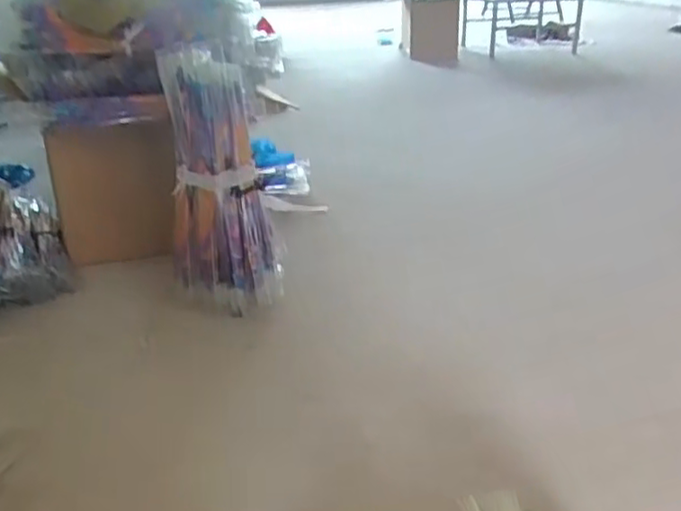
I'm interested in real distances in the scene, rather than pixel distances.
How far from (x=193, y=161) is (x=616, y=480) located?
1201mm

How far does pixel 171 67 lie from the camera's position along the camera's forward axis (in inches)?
65.80

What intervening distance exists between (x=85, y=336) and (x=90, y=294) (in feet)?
0.514

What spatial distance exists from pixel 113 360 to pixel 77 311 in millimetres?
202

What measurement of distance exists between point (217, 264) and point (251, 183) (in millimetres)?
228

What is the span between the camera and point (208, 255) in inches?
69.52

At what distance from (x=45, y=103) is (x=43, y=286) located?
483 millimetres

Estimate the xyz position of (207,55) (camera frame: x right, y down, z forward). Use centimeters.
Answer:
(-31.9, -48.0, 165.4)

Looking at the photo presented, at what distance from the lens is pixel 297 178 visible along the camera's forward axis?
8.143 feet

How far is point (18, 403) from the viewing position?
161.4cm

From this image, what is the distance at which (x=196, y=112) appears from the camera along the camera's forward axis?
65.37 inches

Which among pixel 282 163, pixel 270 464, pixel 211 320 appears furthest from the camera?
pixel 282 163

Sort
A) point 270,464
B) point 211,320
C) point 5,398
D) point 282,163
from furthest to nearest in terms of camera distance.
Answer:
point 282,163
point 211,320
point 5,398
point 270,464

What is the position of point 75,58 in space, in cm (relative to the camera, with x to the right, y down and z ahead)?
(-71.3, -53.0, 185.3)

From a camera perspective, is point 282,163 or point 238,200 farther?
point 282,163

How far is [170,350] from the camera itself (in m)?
1.696

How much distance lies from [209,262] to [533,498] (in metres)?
0.971

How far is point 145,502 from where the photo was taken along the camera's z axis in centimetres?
126.7

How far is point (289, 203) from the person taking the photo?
2383 millimetres

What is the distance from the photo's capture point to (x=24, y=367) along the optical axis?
1.625m

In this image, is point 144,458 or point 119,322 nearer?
point 144,458

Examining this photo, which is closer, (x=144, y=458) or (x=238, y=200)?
(x=144, y=458)

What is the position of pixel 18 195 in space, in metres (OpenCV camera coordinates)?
(-1.061, -0.197, 2.271)
